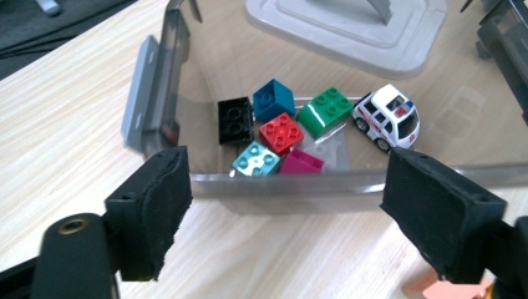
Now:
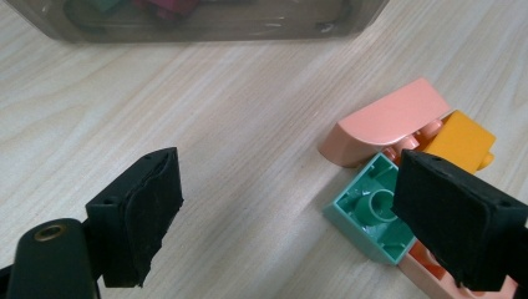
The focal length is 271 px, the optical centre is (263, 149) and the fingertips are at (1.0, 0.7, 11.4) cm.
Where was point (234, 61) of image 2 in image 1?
[342, 223]
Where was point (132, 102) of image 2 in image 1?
[283, 255]
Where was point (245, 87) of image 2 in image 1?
[351, 244]
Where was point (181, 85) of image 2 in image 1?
[310, 242]
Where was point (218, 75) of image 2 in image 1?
[333, 234]
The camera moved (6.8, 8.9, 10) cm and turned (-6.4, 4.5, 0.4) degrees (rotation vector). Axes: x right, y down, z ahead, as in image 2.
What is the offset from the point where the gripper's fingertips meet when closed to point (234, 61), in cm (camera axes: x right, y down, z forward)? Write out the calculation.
Match in image 1: (342, 223)
Lens distortion: small
Without the rotation = (342, 223) rotated by (6.4, -4.5, -0.4) degrees = (318, 190)
Parallax in y = 190 − 61 = 129 px
Pixels from centre = 190 − 149 = 41 px
Depth = (focal length × move down − pixels from centre × move ahead) / parallax = (271 × 8.9 − 41 × 10) / 129 = (2411.9 − 410) / 129 = 2001.9 / 129 = 15.5 cm
Right of the camera = (x − centre x) × depth / focal length = (234 − 263) × 15.5 / 271 = -1.7 cm
Down from the camera = (y − centre y) × depth / focal length = (61 − 149) × 15.5 / 271 = -5.0 cm
From the fingertips = (right, down, depth) − fingertips = (-1.7, -5.0, 15.5) − (1.0, 0.7, 11.4) = (-2.7, -5.7, 4.1) cm
Is that point where the fingertips would close? no
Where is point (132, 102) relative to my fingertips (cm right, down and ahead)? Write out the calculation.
Match in image 1: (283, 255)
Lens distortion: small
Without the rotation = (283, 255) rotated by (6.4, -4.5, -0.4) degrees = (262, 221)
Parallax in x = 262 − 132 = 130 px
Pixels from centre = 262 − 263 = -1 px
Depth = (focal length × move right − pixels from centre × move ahead) / parallax = (271 × 6.8 − (-1) × 10) / 130 = (1842.8 − (-10)) / 130 = 1852.8 / 130 = 14.3 cm
Right of the camera = (x − centre x) × depth / focal length = (132 − 263) × 14.3 / 271 = -6.9 cm
Down from the camera = (y − centre y) × depth / focal length = (102 − 149) × 14.3 / 271 = -2.5 cm
From the fingertips = (right, down, depth) − fingertips = (-6.9, -2.5, 14.3) − (1.0, 0.7, 11.4) = (-7.9, -3.2, 2.9) cm
Is that point where the fingertips would close? no
